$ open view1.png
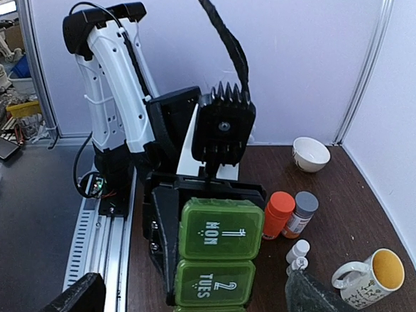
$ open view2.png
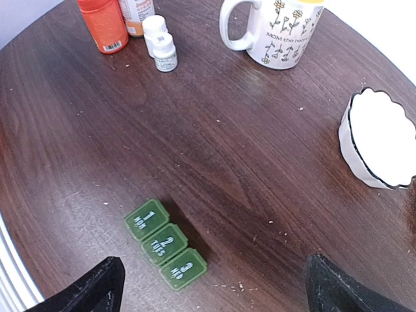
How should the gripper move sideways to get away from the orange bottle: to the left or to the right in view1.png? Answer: left
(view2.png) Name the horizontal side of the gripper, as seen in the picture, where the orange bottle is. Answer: left
